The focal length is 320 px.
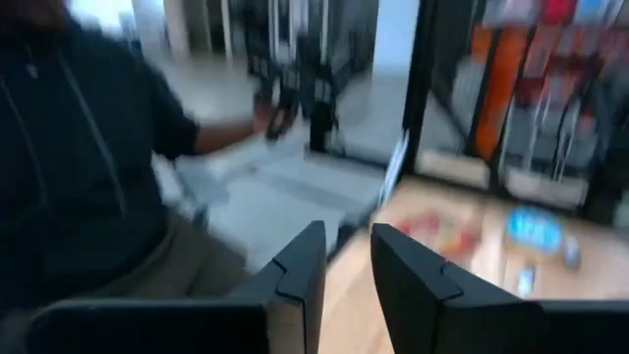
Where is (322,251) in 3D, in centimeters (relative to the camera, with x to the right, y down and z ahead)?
(0.2, 1.9, 8.3)

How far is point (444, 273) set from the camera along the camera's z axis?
6.8cm

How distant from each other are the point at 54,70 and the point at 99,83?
0.188 feet

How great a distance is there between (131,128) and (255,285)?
54.6 cm

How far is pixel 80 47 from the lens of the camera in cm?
44.2

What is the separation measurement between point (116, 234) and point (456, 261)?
552 mm

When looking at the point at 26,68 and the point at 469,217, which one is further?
the point at 469,217

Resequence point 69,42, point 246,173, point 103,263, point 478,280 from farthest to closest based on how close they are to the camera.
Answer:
point 246,173
point 103,263
point 69,42
point 478,280

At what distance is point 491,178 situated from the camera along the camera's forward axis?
0.647 meters

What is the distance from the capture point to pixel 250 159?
9.544ft

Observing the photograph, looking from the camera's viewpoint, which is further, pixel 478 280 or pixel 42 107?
pixel 42 107

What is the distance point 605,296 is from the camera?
43.4cm

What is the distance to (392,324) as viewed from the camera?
3.31 inches

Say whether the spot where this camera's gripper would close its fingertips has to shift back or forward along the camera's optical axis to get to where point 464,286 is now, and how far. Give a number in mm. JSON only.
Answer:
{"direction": "back", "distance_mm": 47}

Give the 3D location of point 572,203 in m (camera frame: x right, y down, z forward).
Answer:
(0.488, 0.047, 0.599)

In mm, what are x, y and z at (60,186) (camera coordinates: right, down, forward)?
(-358, 11, 439)

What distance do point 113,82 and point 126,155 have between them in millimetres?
114

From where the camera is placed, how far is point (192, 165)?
36.09 inches

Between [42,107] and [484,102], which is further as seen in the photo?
[484,102]

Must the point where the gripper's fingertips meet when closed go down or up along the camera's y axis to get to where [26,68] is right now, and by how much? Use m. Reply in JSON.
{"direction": "up", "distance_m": 0.154}

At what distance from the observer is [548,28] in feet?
1.718

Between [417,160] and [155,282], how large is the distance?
599mm

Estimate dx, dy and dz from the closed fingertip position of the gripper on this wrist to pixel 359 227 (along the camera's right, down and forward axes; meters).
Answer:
(0.066, 0.069, 0.455)

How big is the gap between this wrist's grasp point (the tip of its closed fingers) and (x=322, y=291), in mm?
26

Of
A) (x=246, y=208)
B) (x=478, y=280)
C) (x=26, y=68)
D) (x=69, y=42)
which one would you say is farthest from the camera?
(x=246, y=208)

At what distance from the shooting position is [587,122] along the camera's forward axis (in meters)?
0.546

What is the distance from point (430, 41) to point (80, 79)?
586mm
